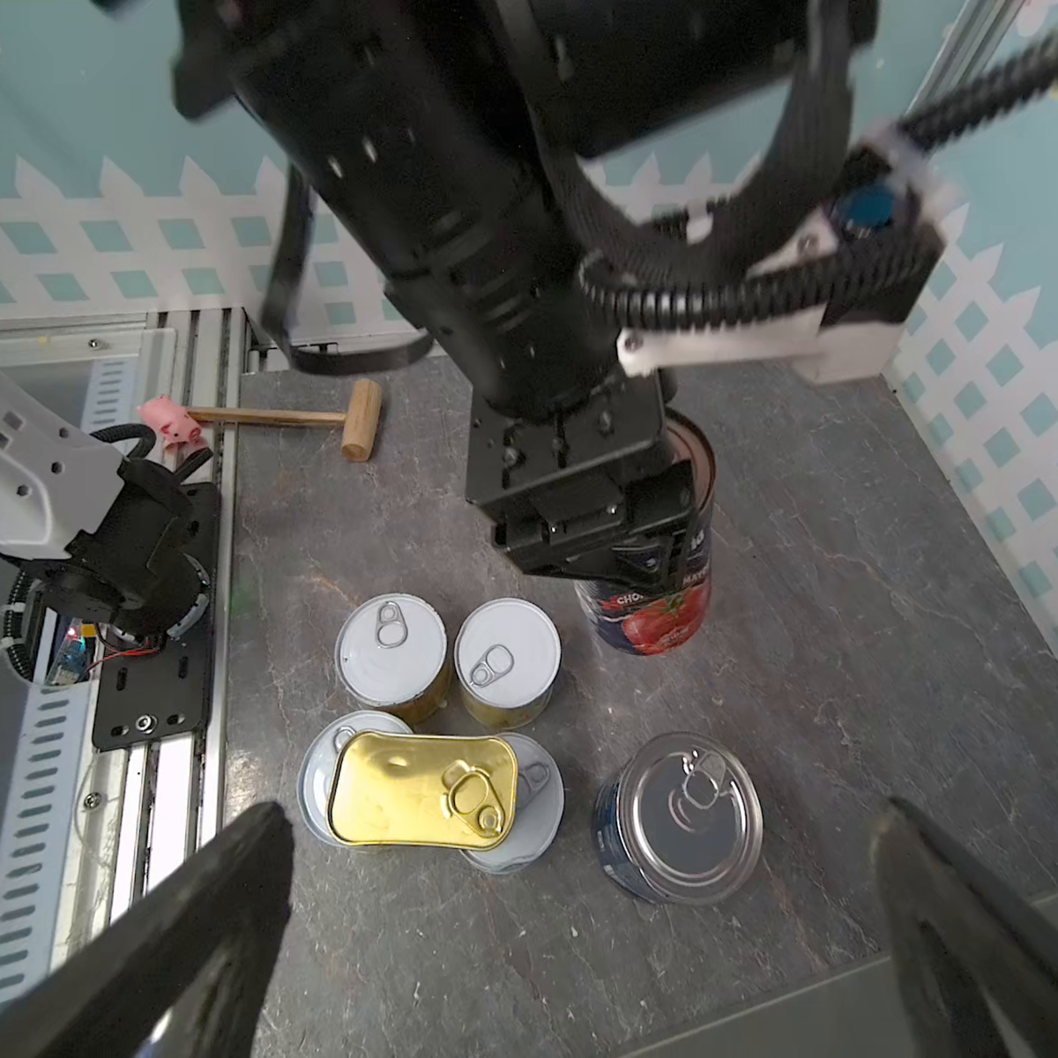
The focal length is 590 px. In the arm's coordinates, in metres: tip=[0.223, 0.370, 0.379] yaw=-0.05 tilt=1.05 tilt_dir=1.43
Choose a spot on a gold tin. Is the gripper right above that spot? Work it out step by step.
Gold tin: at (420, 787)
Where the gripper would land: (490, 900)
Error right in the image ~ -0.045 m
Error up in the image ~ 0.049 m
Image right, in the arm's axes = (cos(yaw), sin(yaw)) = (cos(-0.05), sin(-0.05)) = (0.999, -0.050)
Image up, in the arm's axes = (-sin(yaw), cos(yaw)) = (0.050, 0.999)
Move = error right * image right + error up * image up = -0.045 * (0.999, -0.050) + 0.049 * (0.050, 0.999) = (-0.043, 0.051) m
New position = tip + move = (0.223, 0.370) + (-0.043, 0.051) = (0.180, 0.421) m
Length of the move = sqrt((-0.043)**2 + 0.051**2) = 0.067 m
Lined up (within 0.02 m)? 0.067 >= 0.02, so no
